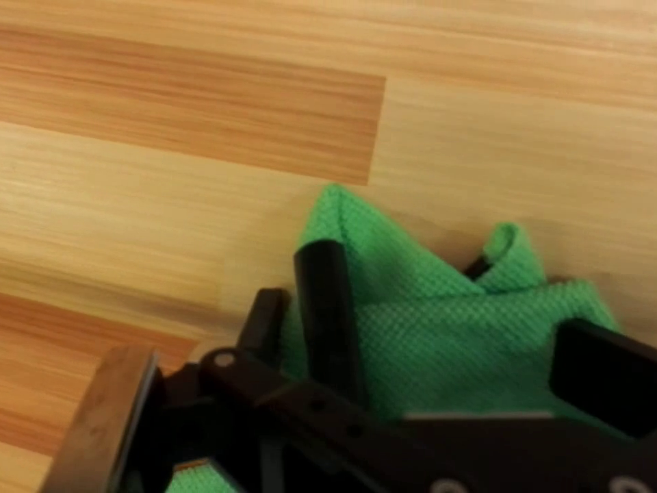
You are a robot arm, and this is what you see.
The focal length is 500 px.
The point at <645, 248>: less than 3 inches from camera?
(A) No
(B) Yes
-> A
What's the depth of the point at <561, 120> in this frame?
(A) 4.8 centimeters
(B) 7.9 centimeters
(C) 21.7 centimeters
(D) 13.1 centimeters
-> D
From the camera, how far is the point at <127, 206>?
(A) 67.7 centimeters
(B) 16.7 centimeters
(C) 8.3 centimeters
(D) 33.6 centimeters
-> B
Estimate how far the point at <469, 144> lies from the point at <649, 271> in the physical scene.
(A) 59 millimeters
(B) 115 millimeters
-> A
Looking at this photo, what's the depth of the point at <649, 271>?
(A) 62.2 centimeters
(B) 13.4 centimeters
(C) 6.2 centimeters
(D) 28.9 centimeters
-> B
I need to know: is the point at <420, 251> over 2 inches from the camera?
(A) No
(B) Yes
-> B
